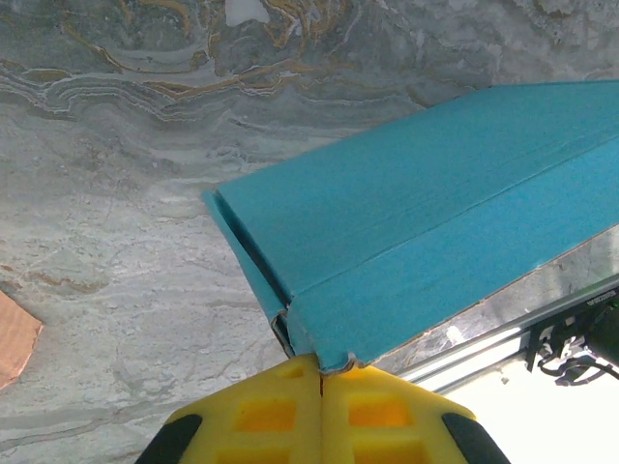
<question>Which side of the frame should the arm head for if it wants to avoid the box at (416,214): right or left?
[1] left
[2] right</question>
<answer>1</answer>
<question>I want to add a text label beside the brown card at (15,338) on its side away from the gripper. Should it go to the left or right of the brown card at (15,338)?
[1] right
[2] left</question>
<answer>2</answer>
